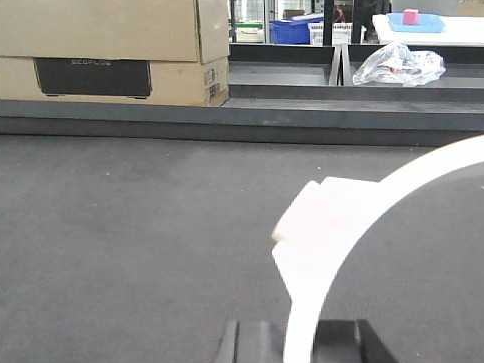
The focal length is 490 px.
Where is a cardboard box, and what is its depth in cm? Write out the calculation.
Pixel: (15, 78)
Edges: (106, 60), (106, 101)
Size in the image = 101 - 60 = 41 px
Real size ≈ 8.8 cm
Depth = focal length * real size / size in the image = 490 * 8.8 / 41 = 105.2 cm
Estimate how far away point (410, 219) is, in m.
0.753
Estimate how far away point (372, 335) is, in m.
0.104
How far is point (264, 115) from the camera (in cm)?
104.4
